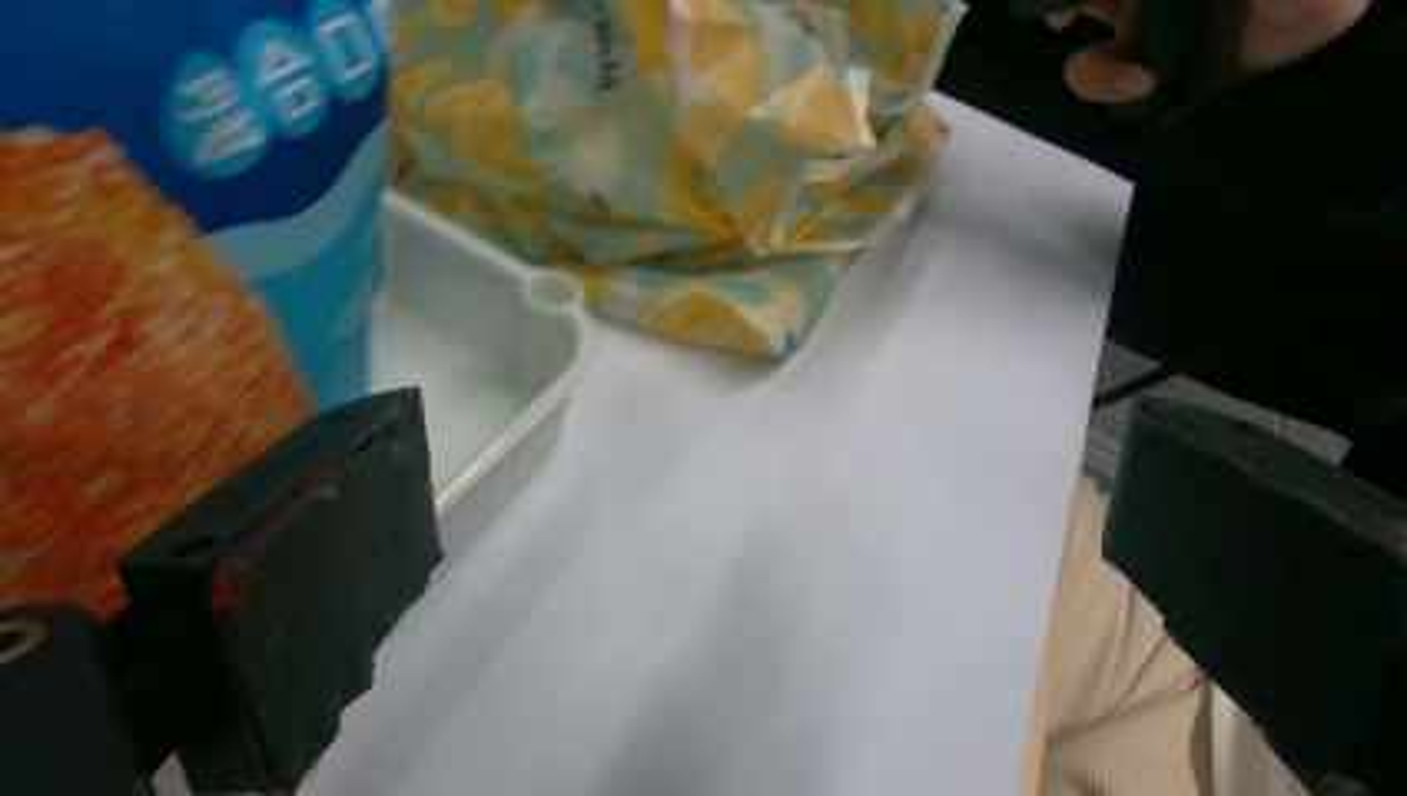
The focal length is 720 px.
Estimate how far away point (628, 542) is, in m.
0.190
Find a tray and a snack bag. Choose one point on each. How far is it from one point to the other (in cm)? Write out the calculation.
Tray: at (482, 323), depth ≈ 20.6 cm
Snack bag: at (685, 144), depth ≈ 20.6 cm
Difference in the image plane ≈ 7.7 cm
Depth difference = 20.6 - 20.6 = 0.0 cm
Distance = sqrt(difference in the image plane^2 + depth difference^2) = sqrt(7.7^2 + 0.0^2) = 7.7 cm
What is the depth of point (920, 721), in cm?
17.6
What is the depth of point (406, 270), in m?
0.209
